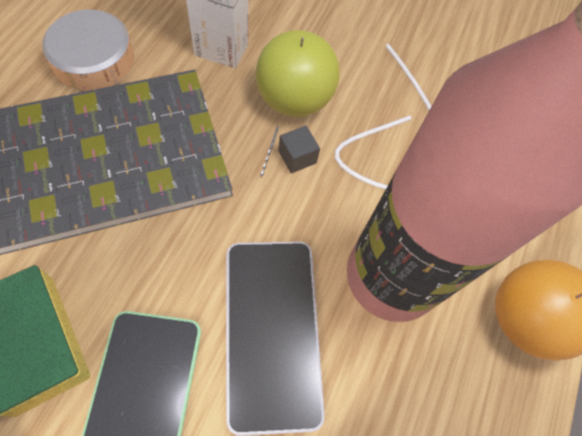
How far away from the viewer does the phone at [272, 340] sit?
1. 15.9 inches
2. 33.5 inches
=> 1. 15.9 inches
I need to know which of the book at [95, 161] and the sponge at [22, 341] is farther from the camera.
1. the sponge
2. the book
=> 2. the book
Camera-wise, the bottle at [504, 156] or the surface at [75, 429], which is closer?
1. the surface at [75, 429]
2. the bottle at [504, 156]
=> 2. the bottle at [504, 156]
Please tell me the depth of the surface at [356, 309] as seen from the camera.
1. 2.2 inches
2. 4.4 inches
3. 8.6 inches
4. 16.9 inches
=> 4. 16.9 inches
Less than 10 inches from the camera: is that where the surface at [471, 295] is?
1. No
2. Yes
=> 1. No
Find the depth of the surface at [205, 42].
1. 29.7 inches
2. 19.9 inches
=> 2. 19.9 inches
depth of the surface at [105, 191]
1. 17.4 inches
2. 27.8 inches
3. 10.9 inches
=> 1. 17.4 inches
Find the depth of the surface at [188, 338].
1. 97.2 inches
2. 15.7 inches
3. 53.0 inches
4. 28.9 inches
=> 2. 15.7 inches
